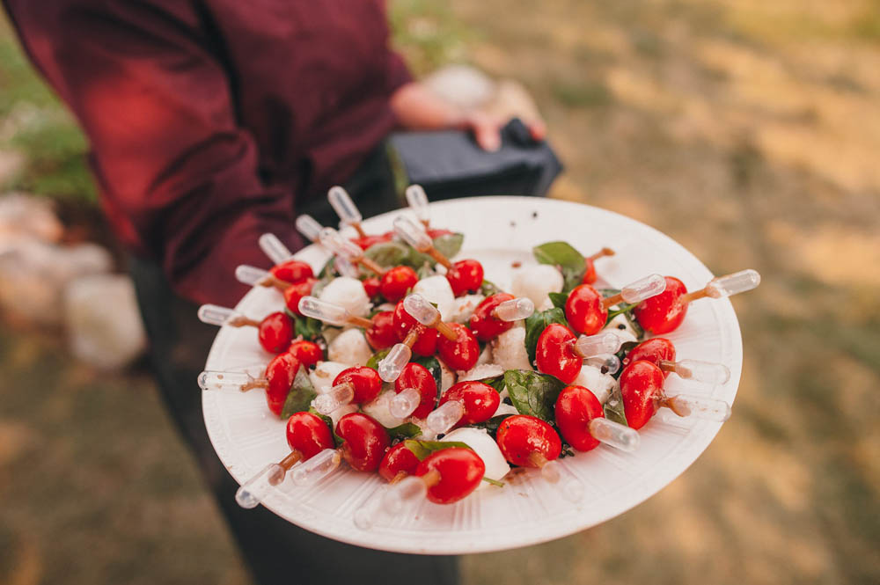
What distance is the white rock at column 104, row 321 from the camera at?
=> 1.12 m
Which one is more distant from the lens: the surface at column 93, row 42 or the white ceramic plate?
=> the surface at column 93, row 42
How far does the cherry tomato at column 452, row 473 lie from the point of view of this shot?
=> 0.41 m
